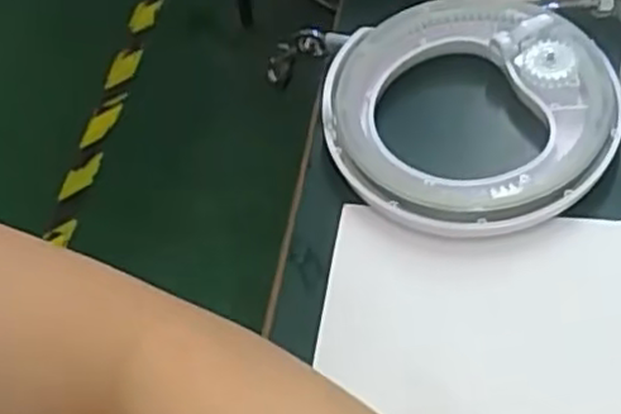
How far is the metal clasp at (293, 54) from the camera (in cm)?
40.4
